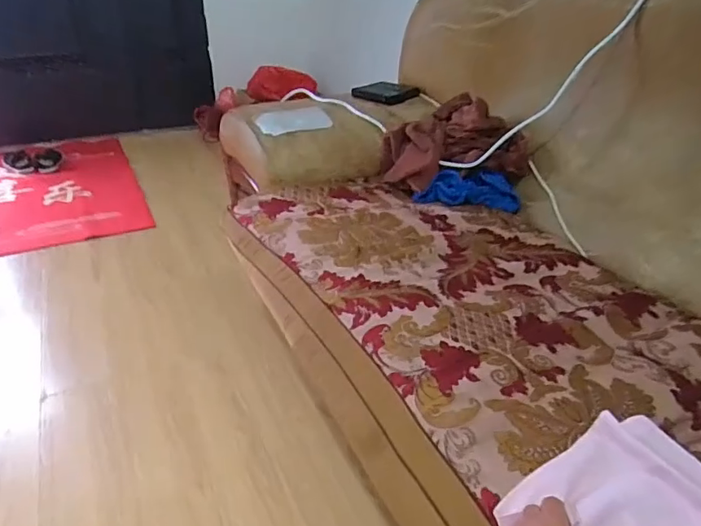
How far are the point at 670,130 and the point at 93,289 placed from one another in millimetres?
1681

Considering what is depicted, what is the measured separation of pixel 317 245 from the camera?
1.060 metres

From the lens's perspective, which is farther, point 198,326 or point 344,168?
point 198,326

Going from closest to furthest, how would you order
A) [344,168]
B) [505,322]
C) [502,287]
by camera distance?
[505,322] → [502,287] → [344,168]

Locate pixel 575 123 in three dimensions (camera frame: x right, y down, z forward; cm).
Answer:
(52.7, -32.8, 123.9)

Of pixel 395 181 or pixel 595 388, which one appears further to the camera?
pixel 395 181

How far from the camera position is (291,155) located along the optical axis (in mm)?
1316

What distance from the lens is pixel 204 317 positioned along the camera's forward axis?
5.539ft

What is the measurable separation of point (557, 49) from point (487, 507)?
40.53 inches

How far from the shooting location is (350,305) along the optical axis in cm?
88.4

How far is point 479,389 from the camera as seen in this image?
702 mm

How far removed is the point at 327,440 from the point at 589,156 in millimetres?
890

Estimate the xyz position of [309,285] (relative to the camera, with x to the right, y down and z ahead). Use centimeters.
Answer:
(-7.3, 4.0, 95.6)

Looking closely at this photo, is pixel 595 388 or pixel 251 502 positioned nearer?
pixel 595 388

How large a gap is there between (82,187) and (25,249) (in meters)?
0.586

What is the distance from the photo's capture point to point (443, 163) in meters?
1.298

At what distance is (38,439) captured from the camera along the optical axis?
1205 millimetres

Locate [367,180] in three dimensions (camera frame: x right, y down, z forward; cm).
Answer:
(4.4, -21.2, 136.2)

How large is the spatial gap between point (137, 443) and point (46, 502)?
20.5 cm

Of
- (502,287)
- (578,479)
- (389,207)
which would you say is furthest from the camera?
(389,207)

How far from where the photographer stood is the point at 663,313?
2.857 feet

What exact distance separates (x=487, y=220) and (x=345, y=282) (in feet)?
1.389

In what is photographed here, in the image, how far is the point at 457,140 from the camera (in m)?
1.288
